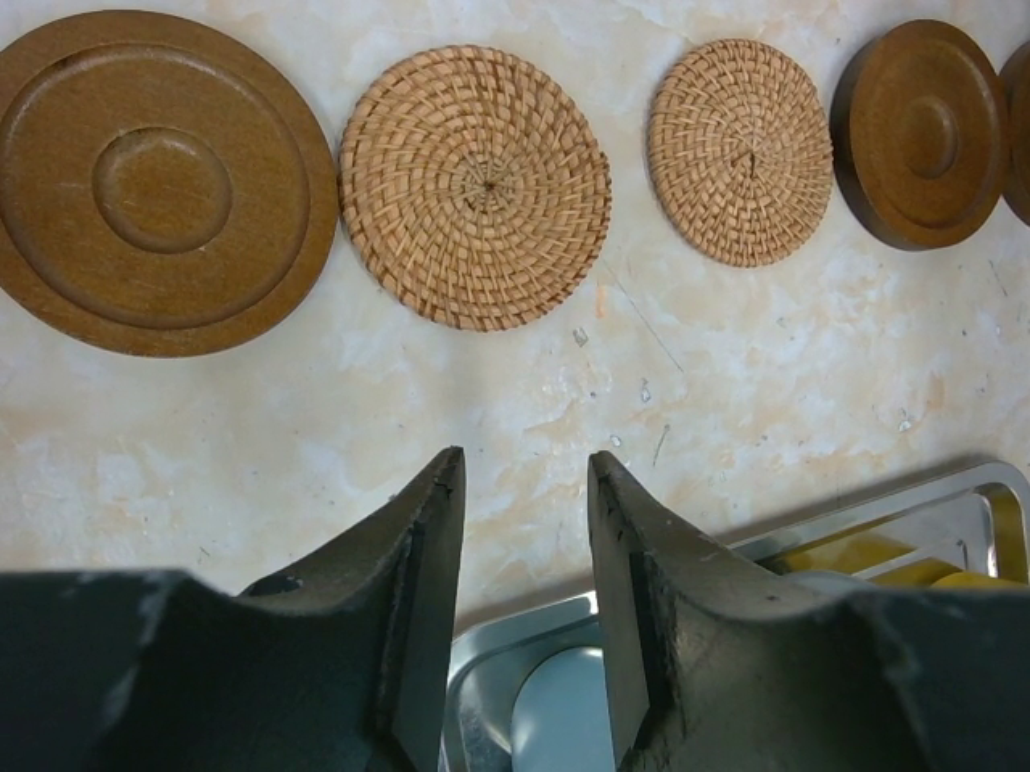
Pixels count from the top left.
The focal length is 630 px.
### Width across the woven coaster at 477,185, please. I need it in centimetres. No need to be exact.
11 centimetres

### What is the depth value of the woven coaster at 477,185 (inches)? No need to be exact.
9 inches

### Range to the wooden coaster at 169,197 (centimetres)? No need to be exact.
21 centimetres

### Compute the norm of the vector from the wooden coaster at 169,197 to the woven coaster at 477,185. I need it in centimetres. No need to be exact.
11 centimetres

